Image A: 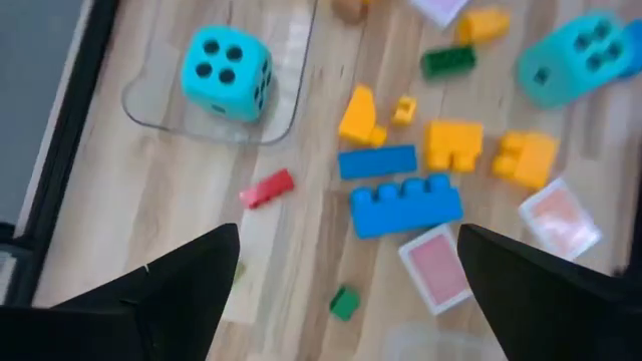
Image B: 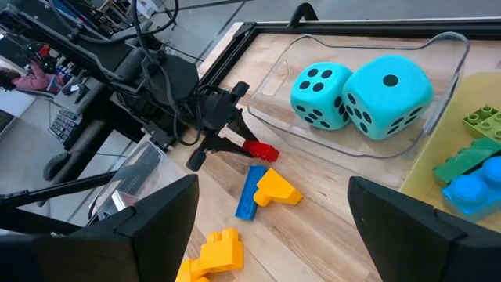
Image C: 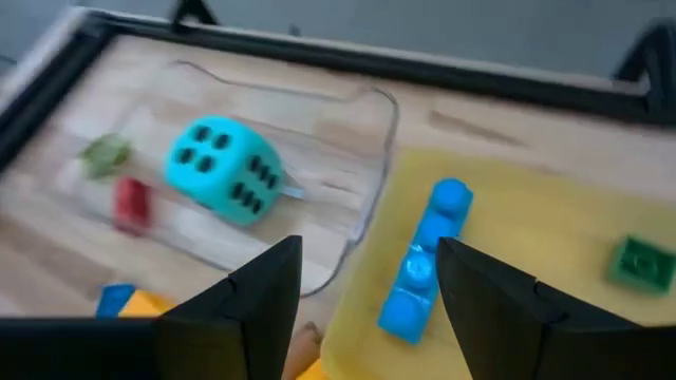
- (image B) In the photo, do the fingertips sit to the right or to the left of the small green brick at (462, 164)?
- Left.
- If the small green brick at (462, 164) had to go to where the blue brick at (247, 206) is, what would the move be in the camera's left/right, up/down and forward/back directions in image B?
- 23.0 centimeters to the left / 8.6 centimeters down / 16.5 centimeters forward.
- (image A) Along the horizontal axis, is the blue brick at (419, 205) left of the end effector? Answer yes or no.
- No.
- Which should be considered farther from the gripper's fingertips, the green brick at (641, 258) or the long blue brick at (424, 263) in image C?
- The green brick.
